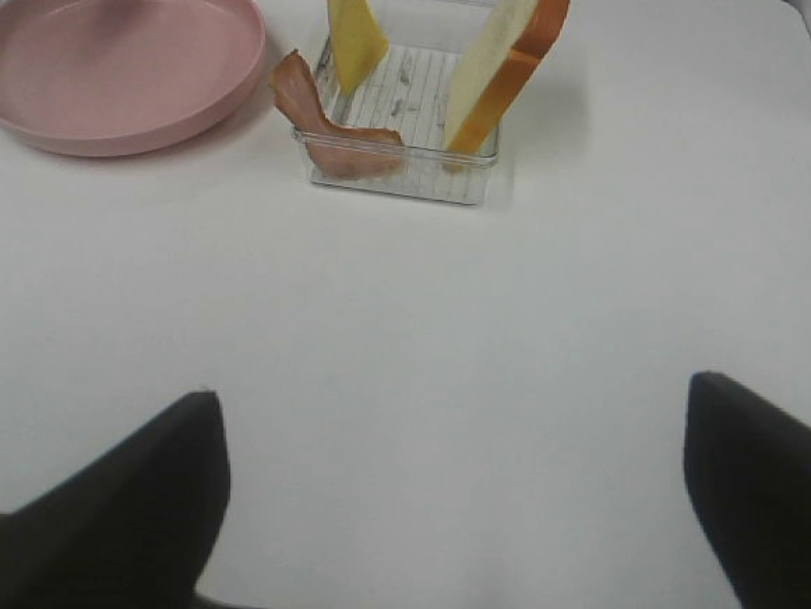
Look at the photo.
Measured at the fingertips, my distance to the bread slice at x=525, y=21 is 34.2 cm.
